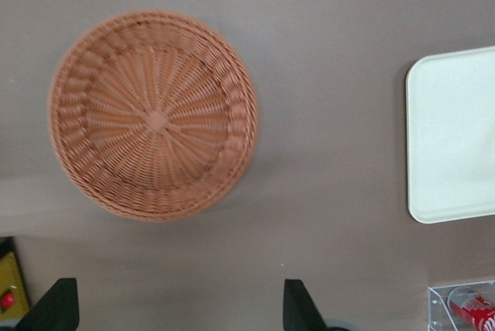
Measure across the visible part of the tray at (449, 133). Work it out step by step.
Actual size ≈ 26.6 cm
Edge pixels: (450, 53), (450, 220)
Size in pixels = 220 - 53 = 167 px
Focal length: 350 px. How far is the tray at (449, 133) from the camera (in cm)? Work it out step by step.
Depth = focal length · actual size / size in pixels = 350 · 26.6 / 167 = 55.7 cm
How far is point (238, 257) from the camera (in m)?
0.595
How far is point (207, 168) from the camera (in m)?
0.545
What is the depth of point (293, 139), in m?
0.552
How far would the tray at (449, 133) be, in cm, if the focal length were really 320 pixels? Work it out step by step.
Depth = focal length · actual size / size in pixels = 320 · 26.6 / 167 = 51.0 cm
